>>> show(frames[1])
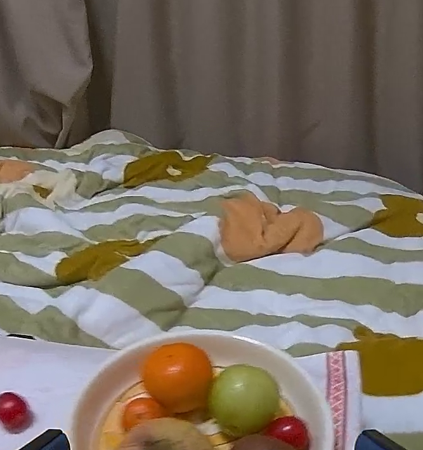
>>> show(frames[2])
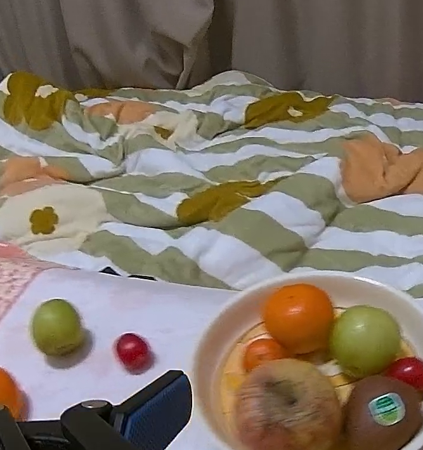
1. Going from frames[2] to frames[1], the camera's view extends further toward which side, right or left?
right
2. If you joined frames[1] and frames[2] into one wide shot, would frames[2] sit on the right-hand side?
no
